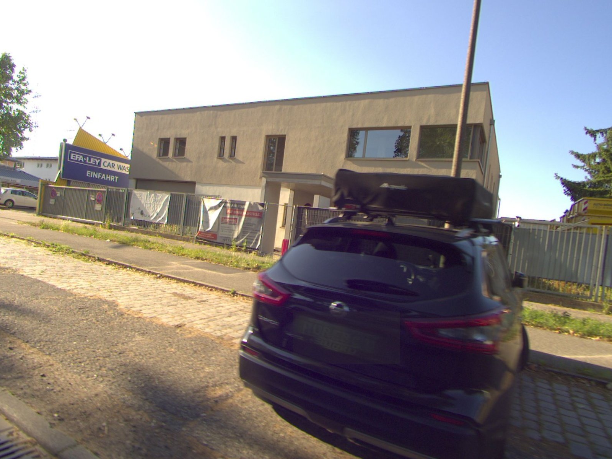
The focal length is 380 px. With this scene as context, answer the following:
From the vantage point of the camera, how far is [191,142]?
2340 cm

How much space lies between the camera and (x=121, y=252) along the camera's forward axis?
10774 millimetres

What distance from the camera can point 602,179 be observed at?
84.5 feet

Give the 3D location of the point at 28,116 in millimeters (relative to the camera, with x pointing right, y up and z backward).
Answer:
(-27784, 10884, -36492)

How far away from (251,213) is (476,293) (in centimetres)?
1305

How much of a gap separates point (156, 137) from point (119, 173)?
545 centimetres

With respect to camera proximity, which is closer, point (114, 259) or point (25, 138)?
point (114, 259)

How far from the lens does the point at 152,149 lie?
25144 mm

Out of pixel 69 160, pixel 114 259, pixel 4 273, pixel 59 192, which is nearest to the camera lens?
pixel 4 273

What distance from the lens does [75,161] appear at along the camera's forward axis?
25.1 metres

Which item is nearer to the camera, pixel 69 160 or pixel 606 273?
pixel 606 273

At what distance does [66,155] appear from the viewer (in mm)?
24557

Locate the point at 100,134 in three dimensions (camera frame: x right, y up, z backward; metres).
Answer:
(-15.36, 6.88, -27.56)

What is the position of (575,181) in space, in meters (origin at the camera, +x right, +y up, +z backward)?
(20.99, 3.57, -30.88)

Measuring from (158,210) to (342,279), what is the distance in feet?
53.6

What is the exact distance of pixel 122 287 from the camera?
6.87 meters

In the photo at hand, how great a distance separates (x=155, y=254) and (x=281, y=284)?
9605 mm

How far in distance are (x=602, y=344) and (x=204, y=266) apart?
8377mm

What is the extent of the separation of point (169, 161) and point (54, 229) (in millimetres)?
10505

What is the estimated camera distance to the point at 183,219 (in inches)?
658

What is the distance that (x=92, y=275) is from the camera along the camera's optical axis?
773cm

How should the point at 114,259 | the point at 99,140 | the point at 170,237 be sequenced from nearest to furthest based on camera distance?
the point at 114,259, the point at 170,237, the point at 99,140

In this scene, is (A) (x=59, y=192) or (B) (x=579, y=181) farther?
(B) (x=579, y=181)
